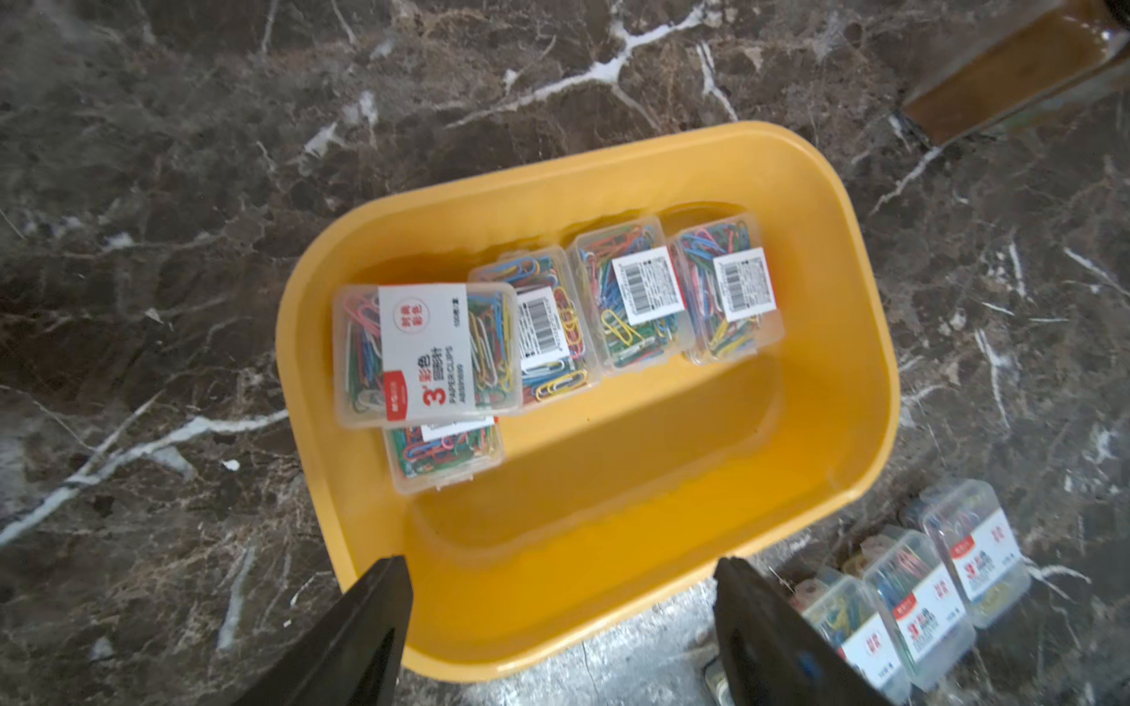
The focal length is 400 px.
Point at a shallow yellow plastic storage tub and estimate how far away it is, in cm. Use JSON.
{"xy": [657, 474], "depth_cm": 22.0}
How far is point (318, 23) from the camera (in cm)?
20.0
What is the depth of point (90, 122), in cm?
17.7
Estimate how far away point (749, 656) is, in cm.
8.0
